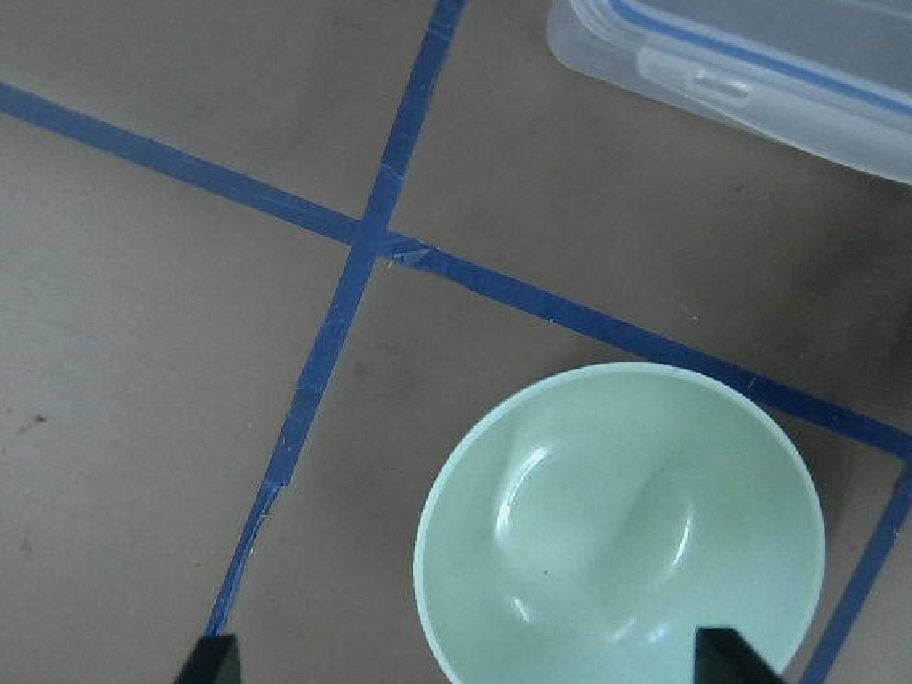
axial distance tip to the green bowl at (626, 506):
0.134 m
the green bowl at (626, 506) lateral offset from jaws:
right 0.074 m
